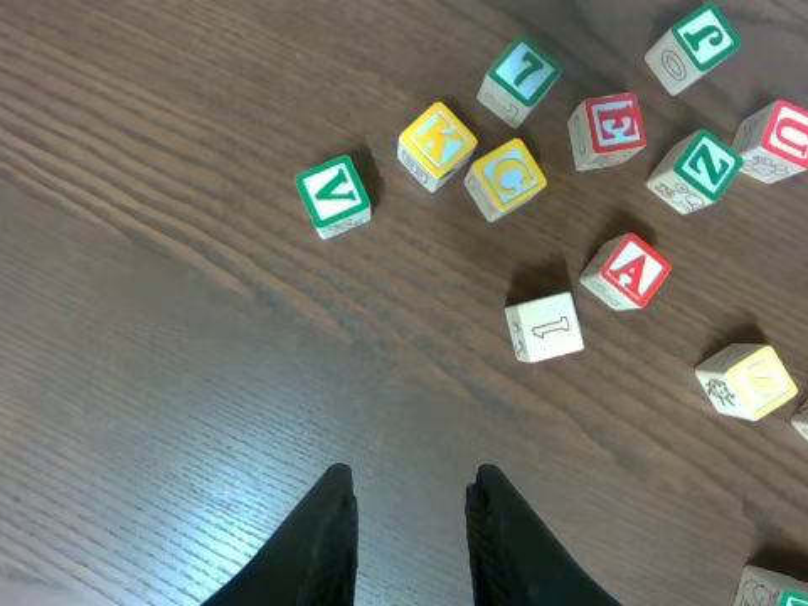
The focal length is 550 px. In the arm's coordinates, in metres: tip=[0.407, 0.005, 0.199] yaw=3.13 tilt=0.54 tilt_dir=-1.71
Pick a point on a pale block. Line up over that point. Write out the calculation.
Pale block: at (544, 322)
Going straight down, the gripper lands at: (375, 396)
Error right in the image ≈ 0.084 m
Error up in the image ≈ 0.040 m
Image right, in the arm's axes = (cos(yaw), sin(yaw)) = (cos(3.13), sin(3.13)) = (-1.000, 0.012)
Image up, in the arm's axes = (-sin(yaw), cos(yaw)) = (-0.012, -1.000)
Move = error right × image right + error up × image up = 0.084 × (-1.000, 0.012) + 0.040 × (-0.012, -1.000) = (-0.084, -0.039) m
New position = tip + move = (0.407, 0.005) + (-0.084, -0.039) = (0.323, -0.034) m
Distance to move = √((-0.084)² + (-0.039)²) = 0.093 m
Lined up already (within 0.02 m)? 0.093 ≥ 0.02, so no
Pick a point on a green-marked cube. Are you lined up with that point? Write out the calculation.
Green-marked cube: at (330, 186)
Going straight down, the gripper lands at: (375, 396)
Error right in the image ≈ -0.025 m
Error up in the image ≈ 0.108 m
Image right, in the arm's axes = (cos(yaw), sin(yaw)) = (cos(3.13), sin(3.13)) = (-1.000, 0.012)
Image up, in the arm's axes = (-sin(yaw), cos(yaw)) = (-0.012, -1.000)
Move = error right × image right + error up × image up = -0.025 × (-1.000, 0.012) + 0.108 × (-0.012, -1.000) = (0.024, -0.108) m
New position = tip + move = (0.407, 0.005) + (0.024, -0.108) = (0.431, -0.103) m
Distance to move = √(0.024² + (-0.108)²) = 0.111 m
Lined up (within 0.02 m)? 0.111 ≥ 0.02, so no
